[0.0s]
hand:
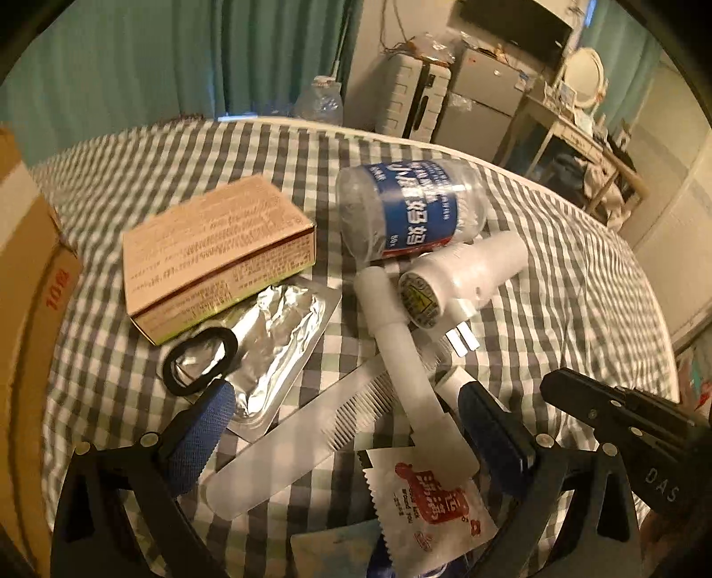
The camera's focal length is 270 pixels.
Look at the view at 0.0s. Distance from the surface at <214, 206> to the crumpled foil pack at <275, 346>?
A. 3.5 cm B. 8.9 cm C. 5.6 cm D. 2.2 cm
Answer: B. 8.9 cm
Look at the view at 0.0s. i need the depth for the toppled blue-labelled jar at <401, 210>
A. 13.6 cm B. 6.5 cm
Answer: A. 13.6 cm
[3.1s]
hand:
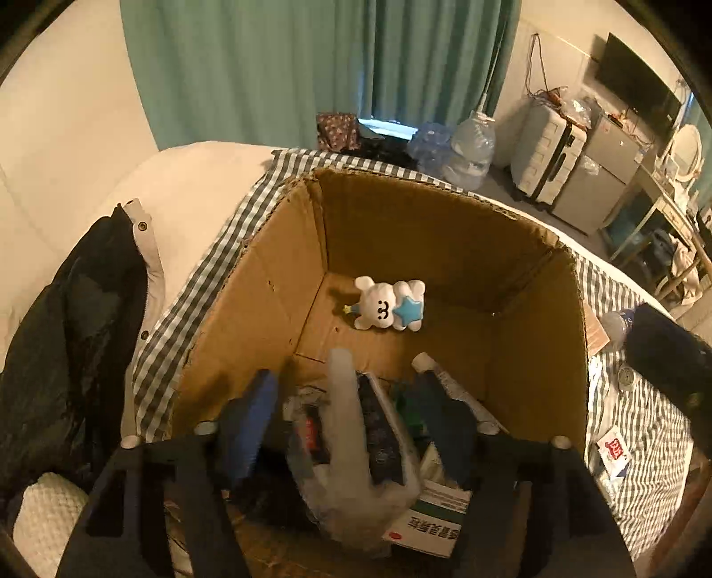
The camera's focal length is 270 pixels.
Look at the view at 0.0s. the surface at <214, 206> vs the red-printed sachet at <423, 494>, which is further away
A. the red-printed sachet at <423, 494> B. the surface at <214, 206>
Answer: B. the surface at <214, 206>
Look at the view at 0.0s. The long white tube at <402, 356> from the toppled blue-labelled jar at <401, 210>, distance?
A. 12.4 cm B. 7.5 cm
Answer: B. 7.5 cm
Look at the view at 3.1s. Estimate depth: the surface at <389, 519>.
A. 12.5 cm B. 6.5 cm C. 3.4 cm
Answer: A. 12.5 cm
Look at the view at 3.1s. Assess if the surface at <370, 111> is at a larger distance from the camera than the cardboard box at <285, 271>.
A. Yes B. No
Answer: A. Yes
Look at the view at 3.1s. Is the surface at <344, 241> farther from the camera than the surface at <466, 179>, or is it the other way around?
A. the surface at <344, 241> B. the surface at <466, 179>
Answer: B. the surface at <466, 179>
